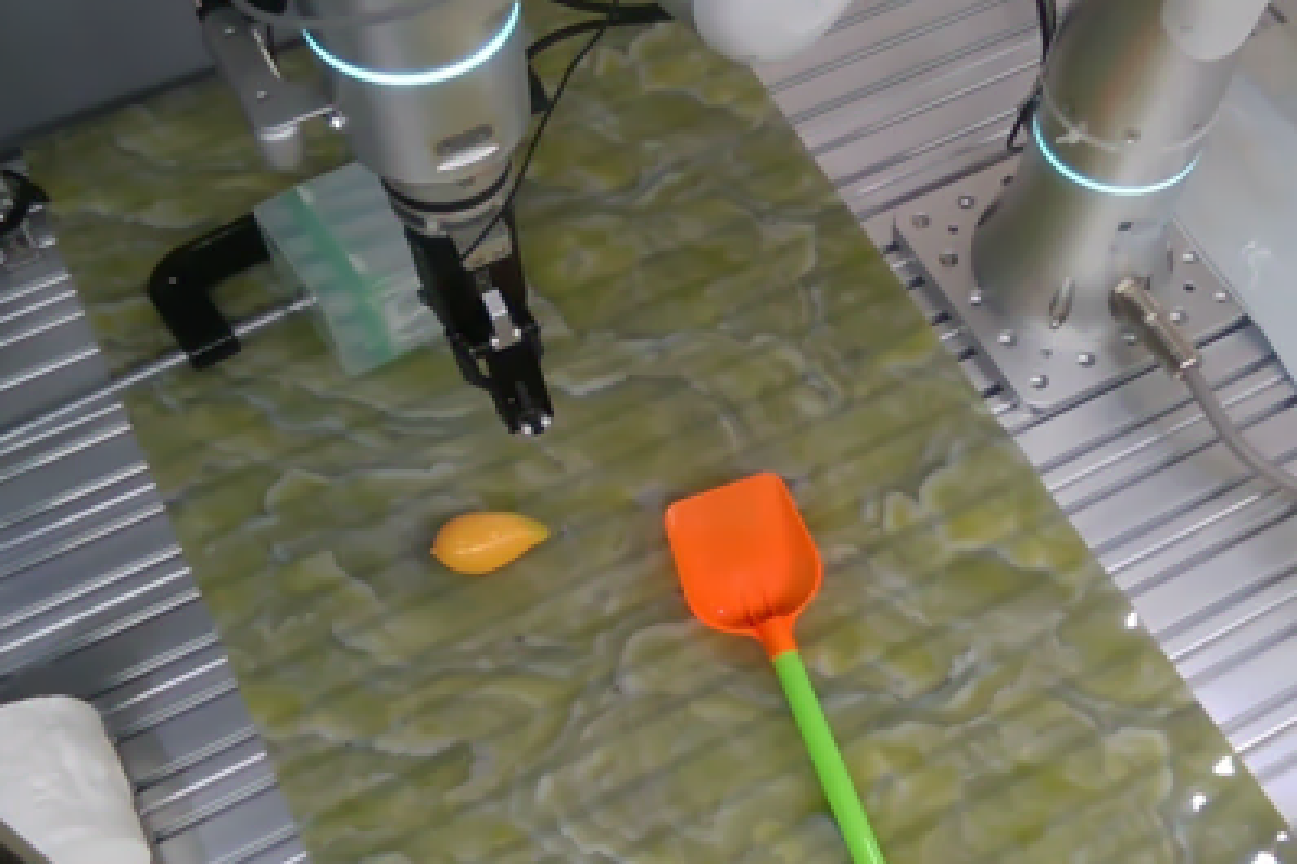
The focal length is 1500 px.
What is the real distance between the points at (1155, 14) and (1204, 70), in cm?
6.6
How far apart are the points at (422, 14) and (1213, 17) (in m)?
0.525
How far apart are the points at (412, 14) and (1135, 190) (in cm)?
60.9
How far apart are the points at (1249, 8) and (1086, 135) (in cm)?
13.9
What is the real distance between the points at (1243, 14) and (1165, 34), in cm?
5.1
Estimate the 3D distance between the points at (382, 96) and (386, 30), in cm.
4.9
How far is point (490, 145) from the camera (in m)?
0.735
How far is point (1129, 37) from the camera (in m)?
0.968
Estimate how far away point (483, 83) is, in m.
0.700
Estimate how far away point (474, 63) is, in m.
0.688
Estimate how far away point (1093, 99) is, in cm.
102.1
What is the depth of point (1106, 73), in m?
0.999
